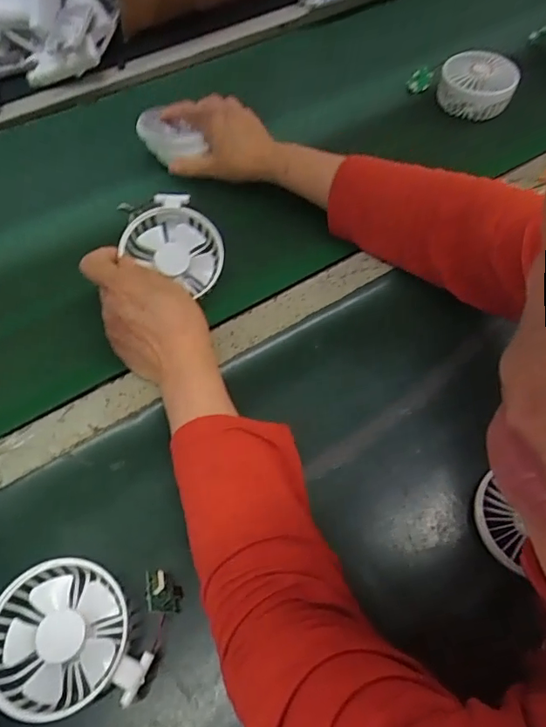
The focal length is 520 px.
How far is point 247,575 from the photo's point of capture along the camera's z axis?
12.19 inches

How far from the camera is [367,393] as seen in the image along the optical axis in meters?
0.444

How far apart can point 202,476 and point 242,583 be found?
7.7 centimetres

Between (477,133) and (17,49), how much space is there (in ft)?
1.859

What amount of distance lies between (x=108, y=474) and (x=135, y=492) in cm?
2.5

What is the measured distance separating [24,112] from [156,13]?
222 millimetres

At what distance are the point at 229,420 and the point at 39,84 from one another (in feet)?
1.692

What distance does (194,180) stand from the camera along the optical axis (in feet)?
1.811

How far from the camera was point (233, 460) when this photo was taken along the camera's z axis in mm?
356

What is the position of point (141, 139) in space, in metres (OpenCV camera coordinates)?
(-0.138, -0.234, 0.542)

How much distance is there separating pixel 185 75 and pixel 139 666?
67.5 centimetres

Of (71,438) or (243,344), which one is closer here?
(71,438)

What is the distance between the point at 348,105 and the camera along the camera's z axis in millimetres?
610

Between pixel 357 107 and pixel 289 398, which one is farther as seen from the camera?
pixel 357 107

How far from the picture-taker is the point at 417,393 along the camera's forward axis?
17.47 inches

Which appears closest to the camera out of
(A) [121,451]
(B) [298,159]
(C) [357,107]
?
(A) [121,451]

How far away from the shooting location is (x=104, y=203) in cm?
55.0

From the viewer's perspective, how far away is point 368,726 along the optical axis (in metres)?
0.193

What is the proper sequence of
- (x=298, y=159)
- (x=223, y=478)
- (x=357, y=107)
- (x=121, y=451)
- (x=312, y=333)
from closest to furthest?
1. (x=223, y=478)
2. (x=121, y=451)
3. (x=312, y=333)
4. (x=298, y=159)
5. (x=357, y=107)

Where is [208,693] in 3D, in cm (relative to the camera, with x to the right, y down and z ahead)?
(-4.4, 22.2, 34.8)

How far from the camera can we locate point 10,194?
631 millimetres

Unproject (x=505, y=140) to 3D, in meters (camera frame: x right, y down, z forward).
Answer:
(0.276, -0.265, 0.614)

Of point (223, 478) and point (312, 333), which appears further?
point (312, 333)
